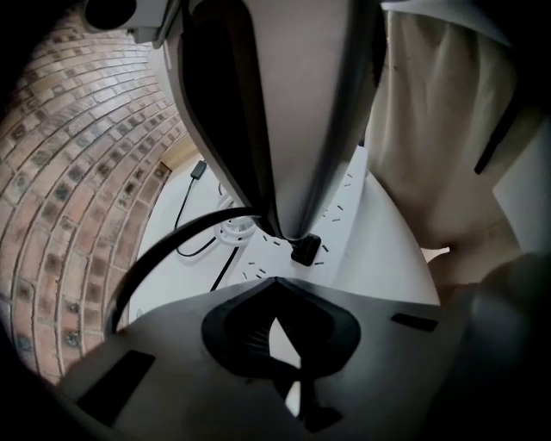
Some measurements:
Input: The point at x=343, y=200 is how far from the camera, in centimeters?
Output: 11.9 centimeters
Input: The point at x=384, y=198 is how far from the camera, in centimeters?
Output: 13.5 centimeters
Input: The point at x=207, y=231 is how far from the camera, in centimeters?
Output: 20.9 centimeters
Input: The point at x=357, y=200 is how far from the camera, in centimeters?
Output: 11.4 centimeters
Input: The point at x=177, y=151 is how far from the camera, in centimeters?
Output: 43.3 centimeters
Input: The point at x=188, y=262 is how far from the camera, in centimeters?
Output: 19.0 centimeters
